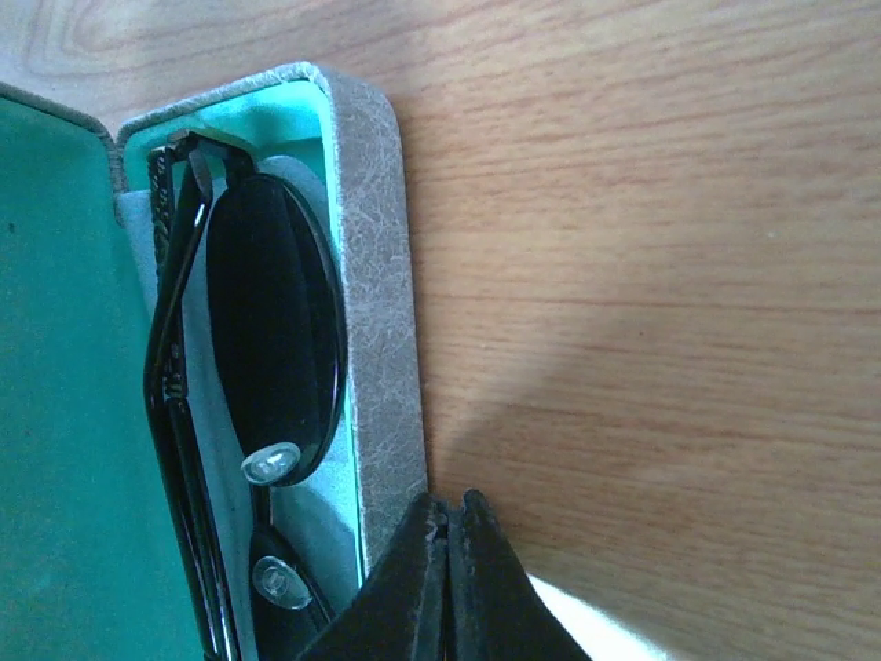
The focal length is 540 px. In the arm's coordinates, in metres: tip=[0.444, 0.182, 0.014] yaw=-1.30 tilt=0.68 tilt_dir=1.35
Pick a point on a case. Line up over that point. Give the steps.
Case: pixel (77, 530)
Going straight down, the gripper lands at: (448, 511)
Error right in the picture ≈ -0.051 m
Error up in the picture ≈ -0.002 m
Picture right, in the arm's axes = (cos(yaw), sin(yaw)) = (cos(-1.30), sin(-1.30)) = (0.267, -0.964)
Picture up, in the arm's axes = (-sin(yaw), cos(yaw)) = (0.964, 0.267)
Move = error right × picture right + error up × picture up = -0.051 × (0.267, -0.964) + (-0.002) × (0.964, 0.267) = (-0.016, 0.049) m
New position = tip + move = (0.444, 0.182) + (-0.016, 0.049) = (0.428, 0.231) m
Length of the move = √((-0.016)² + 0.049²) = 0.052 m
Lined up to begin with (within 0.02 m)? 0.052 ≥ 0.02, so no
